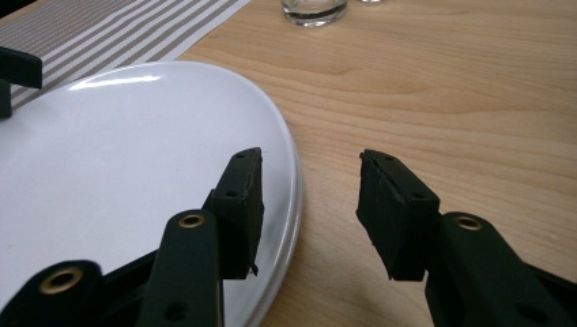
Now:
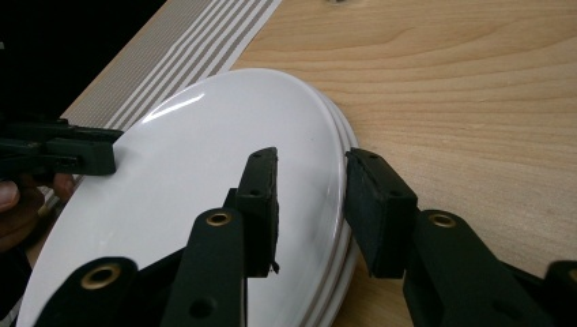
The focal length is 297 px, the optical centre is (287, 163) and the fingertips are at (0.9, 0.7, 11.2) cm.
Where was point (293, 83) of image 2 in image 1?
[251, 89]
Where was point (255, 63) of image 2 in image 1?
[206, 59]
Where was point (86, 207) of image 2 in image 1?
out of view
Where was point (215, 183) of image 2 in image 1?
[152, 176]
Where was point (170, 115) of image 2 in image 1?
[106, 89]
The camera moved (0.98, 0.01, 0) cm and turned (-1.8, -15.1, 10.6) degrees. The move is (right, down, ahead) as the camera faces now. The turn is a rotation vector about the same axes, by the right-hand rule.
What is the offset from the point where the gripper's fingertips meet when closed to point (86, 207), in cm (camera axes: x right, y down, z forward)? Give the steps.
Match in image 1: out of view, so can't triangulate
Depth by eye ~ 21.9 cm
Right of the camera ~ -15.0 cm
Down from the camera ~ 3.3 cm
From the fingertips = (right, down, depth) - fingertips = (-15.0, 3.3, 21.9) - (0.9, 0.7, 11.2) = (-15.9, 2.6, 10.7) cm
Would closing now pinch that exact spot? no
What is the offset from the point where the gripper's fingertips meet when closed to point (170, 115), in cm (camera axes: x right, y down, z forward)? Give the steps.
Match in image 1: (106, 89)
Lens distortion: small, but the shift is too small to rely on once the turn is undone
Depth by eye ~ 23.2 cm
Right of the camera = (x - centre x) * depth / focal length = (170 - 287) * 23.2 / 297 = -9.1 cm
Down from the camera = (y - centre y) * depth / focal length = (115 - 163) * 23.2 / 297 = -3.7 cm
From the fingertips = (right, down, depth) - fingertips = (-9.1, -3.7, 23.2) - (0.9, 0.7, 11.2) = (-10.0, -4.4, 12.0) cm
Would closing now pinch that exact spot? no
